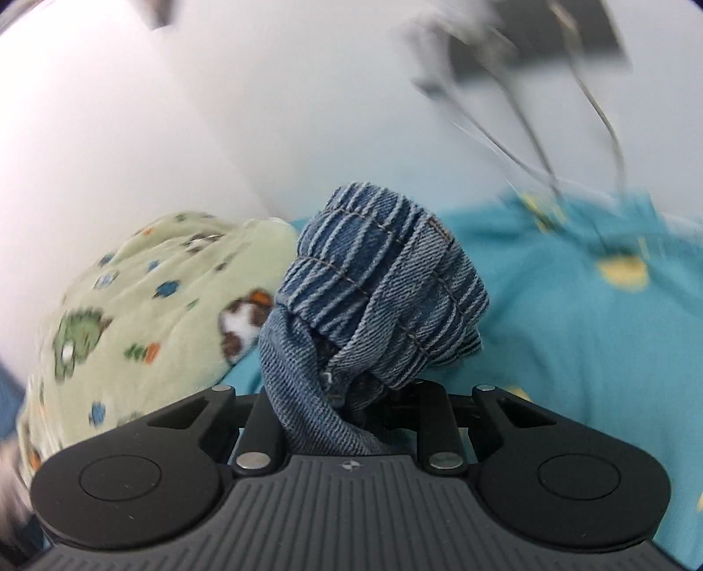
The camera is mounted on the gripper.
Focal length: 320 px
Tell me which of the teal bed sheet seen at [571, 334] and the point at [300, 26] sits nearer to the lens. The teal bed sheet seen at [571, 334]
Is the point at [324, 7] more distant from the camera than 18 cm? Yep
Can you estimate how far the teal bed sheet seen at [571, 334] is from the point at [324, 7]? 46.2 cm
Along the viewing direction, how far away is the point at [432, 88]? 32.3 cm
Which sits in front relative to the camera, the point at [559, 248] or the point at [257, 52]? The point at [559, 248]
